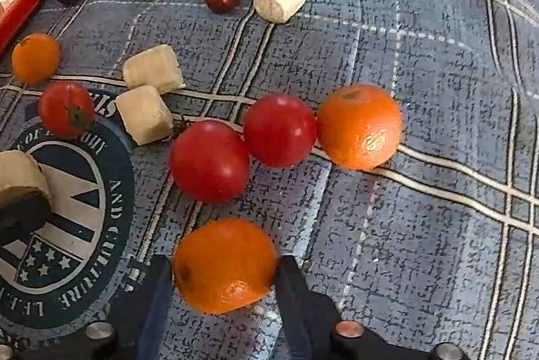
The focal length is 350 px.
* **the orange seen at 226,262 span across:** 1.4 inches
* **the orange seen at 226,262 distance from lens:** 4.2 inches
